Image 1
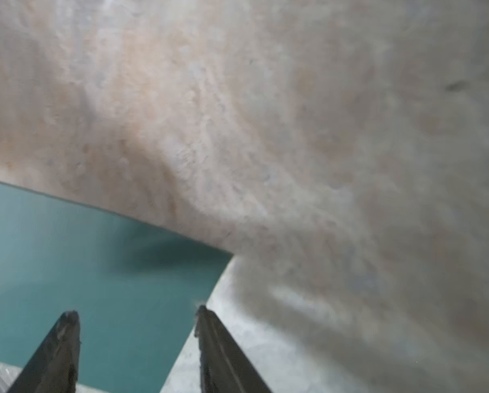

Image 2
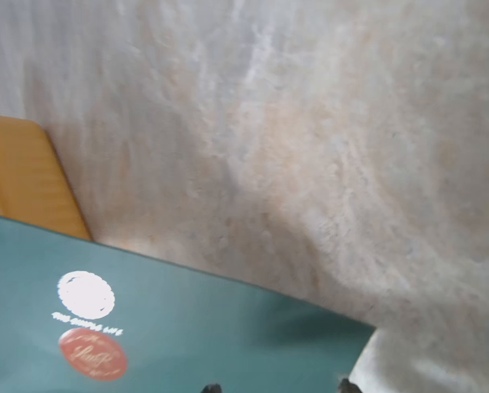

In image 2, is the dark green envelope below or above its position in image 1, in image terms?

below

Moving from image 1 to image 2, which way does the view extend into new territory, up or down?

up

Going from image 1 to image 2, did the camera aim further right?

no

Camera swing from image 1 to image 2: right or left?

left

